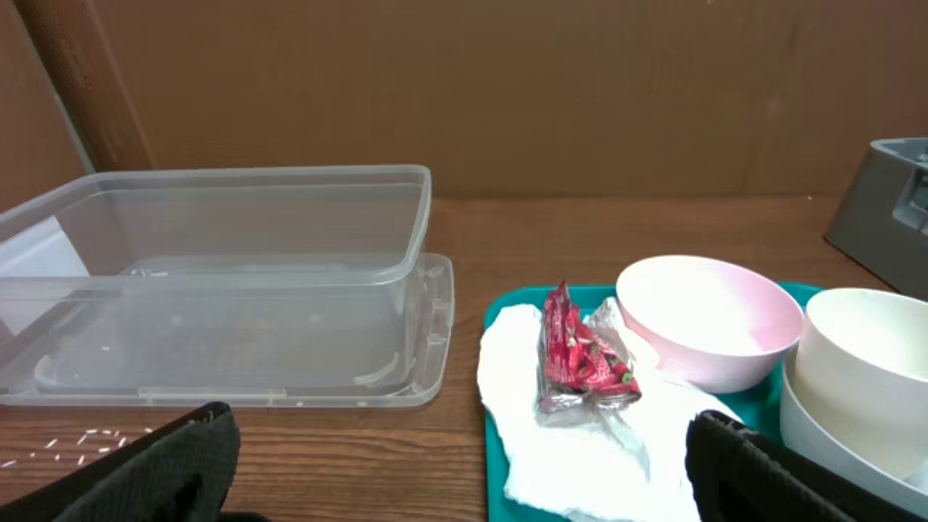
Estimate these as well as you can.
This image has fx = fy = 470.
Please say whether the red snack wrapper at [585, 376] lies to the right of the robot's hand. Yes.
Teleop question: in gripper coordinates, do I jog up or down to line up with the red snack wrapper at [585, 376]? You'd move down.
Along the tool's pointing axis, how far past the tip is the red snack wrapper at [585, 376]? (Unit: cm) It's 16.7 cm.
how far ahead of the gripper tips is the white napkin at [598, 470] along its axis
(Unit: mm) Around 108 mm to go.
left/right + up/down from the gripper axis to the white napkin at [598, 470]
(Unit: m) Go 0.072 m right and 0.141 m down.
